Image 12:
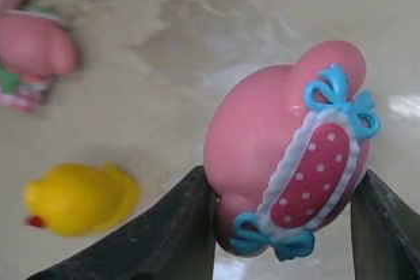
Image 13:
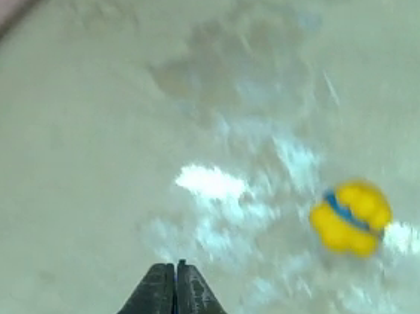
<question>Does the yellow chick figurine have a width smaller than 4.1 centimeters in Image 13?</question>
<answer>Yes.</answer>
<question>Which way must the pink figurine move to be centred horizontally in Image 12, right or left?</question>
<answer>Left.</answer>
